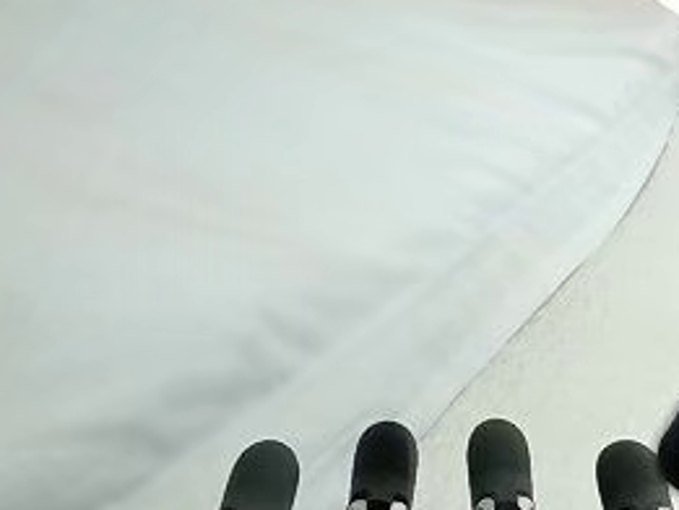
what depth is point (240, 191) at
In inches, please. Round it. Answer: 13 in.
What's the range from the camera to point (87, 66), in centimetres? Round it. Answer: 36 cm.
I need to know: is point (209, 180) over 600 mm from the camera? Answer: No.
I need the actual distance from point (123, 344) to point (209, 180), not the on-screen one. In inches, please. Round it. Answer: 4 in.
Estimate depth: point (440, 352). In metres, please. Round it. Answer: 0.30 m.
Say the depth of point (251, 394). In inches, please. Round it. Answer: 10 in.
